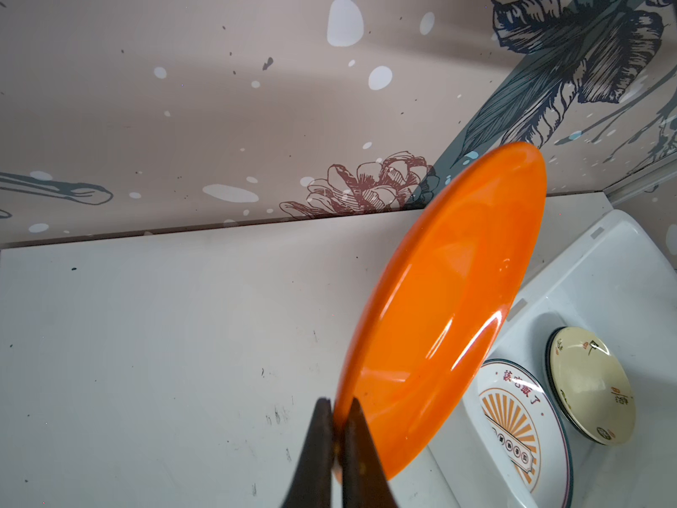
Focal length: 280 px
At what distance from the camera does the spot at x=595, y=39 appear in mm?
approximately 293 mm

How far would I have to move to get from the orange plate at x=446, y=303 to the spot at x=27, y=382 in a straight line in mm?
approximately 360 mm

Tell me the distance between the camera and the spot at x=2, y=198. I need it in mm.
approximately 242 mm

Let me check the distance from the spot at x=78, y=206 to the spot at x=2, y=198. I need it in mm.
approximately 49 mm

